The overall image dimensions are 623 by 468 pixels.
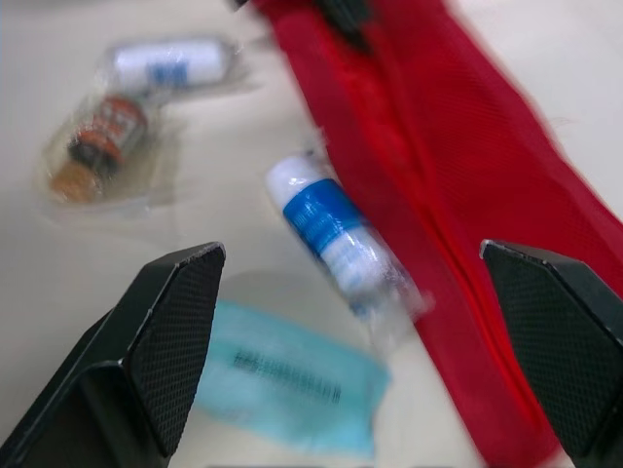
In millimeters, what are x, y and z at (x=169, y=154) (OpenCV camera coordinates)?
(-90, -51, 240)

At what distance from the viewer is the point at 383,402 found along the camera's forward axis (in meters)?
0.183

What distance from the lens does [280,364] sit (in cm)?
17.3

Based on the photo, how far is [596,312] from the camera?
6.1 cm

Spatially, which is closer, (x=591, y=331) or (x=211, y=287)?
(x=591, y=331)

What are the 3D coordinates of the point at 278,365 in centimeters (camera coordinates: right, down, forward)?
(-1.5, 5.9, 17.3)

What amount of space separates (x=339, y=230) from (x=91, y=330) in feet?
0.458

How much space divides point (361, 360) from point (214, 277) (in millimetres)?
117

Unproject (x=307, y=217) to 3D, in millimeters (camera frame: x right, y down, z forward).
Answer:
(-3, -9, 199)

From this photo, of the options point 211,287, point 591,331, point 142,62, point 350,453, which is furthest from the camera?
point 142,62

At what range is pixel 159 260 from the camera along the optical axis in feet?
0.264

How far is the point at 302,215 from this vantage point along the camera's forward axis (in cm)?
20.0

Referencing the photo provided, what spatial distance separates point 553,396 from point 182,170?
0.722 feet

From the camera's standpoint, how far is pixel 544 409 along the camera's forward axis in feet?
0.249

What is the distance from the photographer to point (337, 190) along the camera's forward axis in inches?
8.24

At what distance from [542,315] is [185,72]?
0.245 metres

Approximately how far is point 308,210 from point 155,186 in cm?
9.8

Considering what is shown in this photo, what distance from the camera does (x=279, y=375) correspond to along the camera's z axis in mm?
171

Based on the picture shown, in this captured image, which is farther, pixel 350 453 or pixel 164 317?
pixel 350 453

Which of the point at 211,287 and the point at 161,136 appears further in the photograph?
the point at 161,136

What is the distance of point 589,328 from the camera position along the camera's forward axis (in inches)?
2.43

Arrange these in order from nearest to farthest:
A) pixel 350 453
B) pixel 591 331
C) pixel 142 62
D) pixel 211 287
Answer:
1. pixel 591 331
2. pixel 211 287
3. pixel 350 453
4. pixel 142 62

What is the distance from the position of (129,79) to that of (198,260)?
0.677 feet
